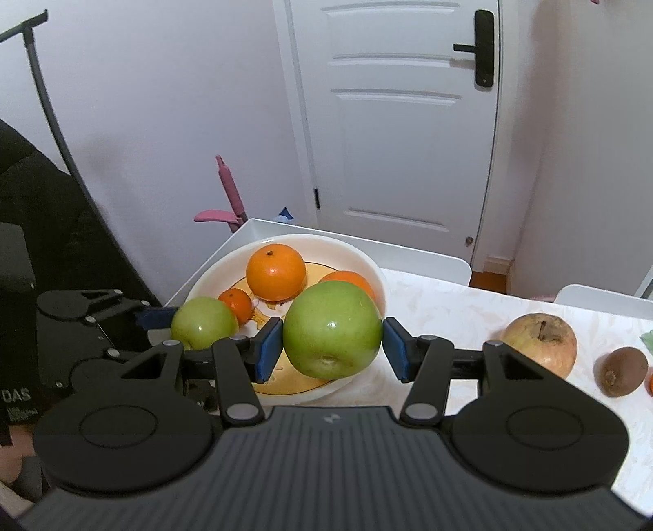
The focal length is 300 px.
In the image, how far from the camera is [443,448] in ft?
0.146

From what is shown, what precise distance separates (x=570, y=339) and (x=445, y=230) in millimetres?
1173

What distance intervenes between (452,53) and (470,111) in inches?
8.68

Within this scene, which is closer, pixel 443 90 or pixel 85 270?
pixel 85 270

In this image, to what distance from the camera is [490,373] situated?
69 millimetres

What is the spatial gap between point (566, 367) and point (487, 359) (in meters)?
0.171

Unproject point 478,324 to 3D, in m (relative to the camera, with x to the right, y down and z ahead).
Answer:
(0.147, 0.072, 0.271)

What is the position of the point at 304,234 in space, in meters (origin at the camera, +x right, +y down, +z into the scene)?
(-0.031, -0.020, 0.359)

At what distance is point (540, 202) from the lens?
2.899 feet

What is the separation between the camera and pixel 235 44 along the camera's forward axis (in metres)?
0.813

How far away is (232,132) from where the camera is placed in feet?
3.064

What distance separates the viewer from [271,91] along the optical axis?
1.054 meters

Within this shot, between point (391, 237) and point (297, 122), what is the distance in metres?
0.689

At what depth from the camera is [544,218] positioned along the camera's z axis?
828 millimetres

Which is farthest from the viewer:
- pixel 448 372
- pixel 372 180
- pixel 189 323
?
pixel 372 180

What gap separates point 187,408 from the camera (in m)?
0.054

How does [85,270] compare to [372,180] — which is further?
[372,180]

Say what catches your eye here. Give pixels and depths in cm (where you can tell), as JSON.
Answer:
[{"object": "table", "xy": [448, 315], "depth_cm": 28.5}, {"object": "small mandarin", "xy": [236, 304]}, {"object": "russet apple", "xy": [540, 343], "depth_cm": 18.2}]
